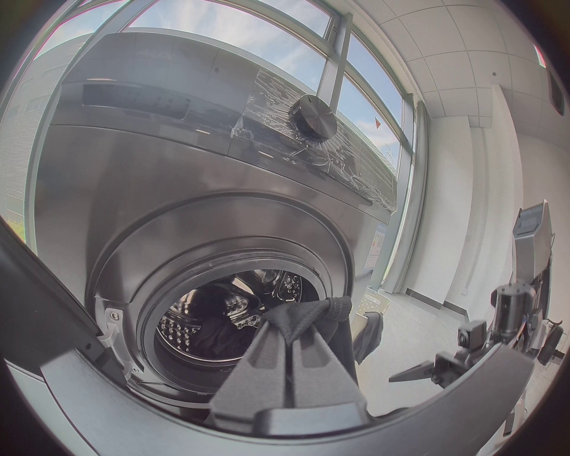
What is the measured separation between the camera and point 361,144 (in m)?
0.226

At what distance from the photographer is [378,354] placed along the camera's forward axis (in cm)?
68.3

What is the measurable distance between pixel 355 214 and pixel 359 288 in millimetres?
188

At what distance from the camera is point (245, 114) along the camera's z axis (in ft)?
0.386

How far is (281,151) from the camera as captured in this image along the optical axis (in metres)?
0.152

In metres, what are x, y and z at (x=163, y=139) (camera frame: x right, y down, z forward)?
(-0.101, -0.074, 0.097)

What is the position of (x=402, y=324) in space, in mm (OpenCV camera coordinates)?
(1069, 875, 1041)

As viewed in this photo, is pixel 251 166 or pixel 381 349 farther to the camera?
pixel 381 349

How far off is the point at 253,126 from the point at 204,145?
1.90 inches

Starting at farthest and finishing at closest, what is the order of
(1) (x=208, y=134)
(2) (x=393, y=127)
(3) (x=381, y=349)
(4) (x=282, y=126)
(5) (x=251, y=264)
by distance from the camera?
(2) (x=393, y=127), (3) (x=381, y=349), (5) (x=251, y=264), (4) (x=282, y=126), (1) (x=208, y=134)

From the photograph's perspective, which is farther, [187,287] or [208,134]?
[187,287]

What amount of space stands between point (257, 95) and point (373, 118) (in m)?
1.698

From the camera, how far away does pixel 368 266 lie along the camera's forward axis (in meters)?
0.318

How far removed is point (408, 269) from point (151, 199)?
101.05 inches

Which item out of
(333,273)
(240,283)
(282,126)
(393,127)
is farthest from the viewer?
(393,127)

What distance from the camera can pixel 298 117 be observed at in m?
0.142

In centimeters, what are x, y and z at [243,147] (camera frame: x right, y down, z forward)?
(-3.9, -7.6, 13.3)

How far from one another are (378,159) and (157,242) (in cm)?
36.8

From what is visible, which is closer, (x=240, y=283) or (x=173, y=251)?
(x=173, y=251)

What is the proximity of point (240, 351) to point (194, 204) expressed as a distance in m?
0.398

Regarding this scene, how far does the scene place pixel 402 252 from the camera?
65.52 inches

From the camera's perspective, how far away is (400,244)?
1690mm

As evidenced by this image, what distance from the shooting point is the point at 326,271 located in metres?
0.262
